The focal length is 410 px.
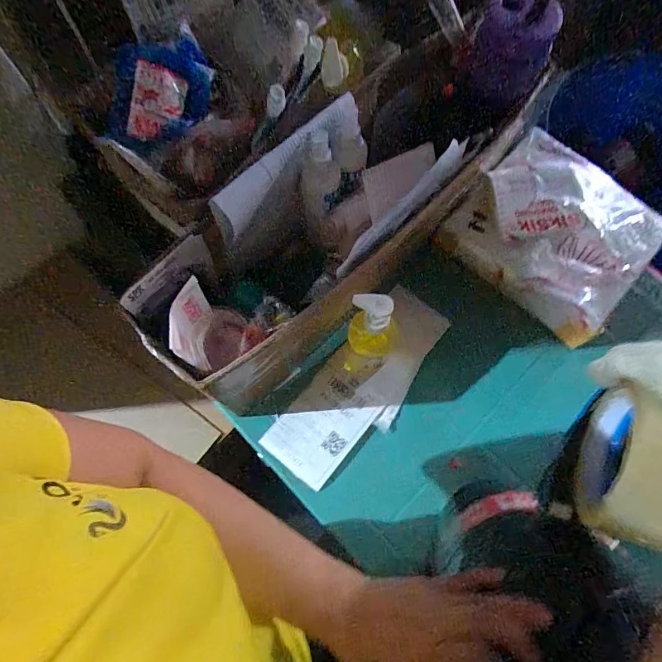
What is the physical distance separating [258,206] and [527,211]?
36.0 centimetres

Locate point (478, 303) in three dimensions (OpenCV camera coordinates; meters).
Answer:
(0.210, -0.037, 0.573)

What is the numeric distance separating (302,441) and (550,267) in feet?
1.324

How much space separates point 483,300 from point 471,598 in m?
0.395

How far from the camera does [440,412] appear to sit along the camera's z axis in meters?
0.548

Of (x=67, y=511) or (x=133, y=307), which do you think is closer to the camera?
(x=67, y=511)

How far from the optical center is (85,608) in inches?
6.71

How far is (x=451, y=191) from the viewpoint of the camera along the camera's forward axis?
1.619 ft

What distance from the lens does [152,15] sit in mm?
438

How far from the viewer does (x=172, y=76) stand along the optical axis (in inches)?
17.72

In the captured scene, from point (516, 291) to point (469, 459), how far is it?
240 mm

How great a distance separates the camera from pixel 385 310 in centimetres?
44.6

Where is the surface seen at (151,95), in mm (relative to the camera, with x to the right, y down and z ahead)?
(-184, -243, 460)

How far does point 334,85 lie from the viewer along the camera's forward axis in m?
0.524

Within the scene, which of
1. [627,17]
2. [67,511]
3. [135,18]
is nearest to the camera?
[67,511]

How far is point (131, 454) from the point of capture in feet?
1.053

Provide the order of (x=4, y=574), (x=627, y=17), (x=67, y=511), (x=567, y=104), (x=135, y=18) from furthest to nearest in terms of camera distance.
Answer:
(x=567, y=104), (x=627, y=17), (x=135, y=18), (x=67, y=511), (x=4, y=574)

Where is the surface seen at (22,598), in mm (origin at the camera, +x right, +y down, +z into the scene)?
(-117, 103, 160)

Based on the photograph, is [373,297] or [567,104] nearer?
[373,297]

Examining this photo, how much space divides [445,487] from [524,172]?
1.483ft

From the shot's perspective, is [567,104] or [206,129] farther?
[567,104]

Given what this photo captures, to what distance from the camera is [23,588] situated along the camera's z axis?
6.41 inches

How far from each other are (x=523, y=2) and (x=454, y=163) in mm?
182
